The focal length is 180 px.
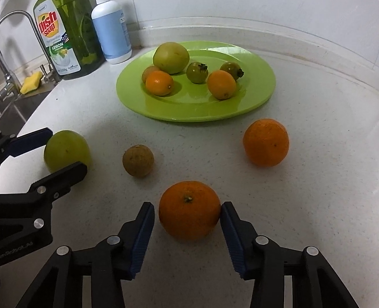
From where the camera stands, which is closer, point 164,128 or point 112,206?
point 112,206

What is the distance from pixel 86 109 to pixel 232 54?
0.811ft

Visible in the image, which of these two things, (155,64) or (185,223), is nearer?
(185,223)

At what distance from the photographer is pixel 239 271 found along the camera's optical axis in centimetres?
6.8

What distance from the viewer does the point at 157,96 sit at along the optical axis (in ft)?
0.691

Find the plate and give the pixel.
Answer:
(259, 97)

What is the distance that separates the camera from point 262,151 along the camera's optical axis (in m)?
0.135

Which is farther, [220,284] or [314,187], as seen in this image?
[314,187]

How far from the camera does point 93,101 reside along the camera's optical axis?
0.784ft

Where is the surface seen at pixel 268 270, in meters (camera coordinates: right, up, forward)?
(0.031, -0.046, 0.055)

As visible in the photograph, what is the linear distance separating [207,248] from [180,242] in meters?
0.021

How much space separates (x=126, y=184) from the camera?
0.154m

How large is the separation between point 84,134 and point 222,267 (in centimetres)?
20.9

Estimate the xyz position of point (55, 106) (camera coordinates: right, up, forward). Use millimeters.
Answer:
(-246, 90, 253)

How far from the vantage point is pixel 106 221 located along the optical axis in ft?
0.440

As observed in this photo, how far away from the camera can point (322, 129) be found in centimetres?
17.6

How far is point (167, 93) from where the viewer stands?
206 millimetres

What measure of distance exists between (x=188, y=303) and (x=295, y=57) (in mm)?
433
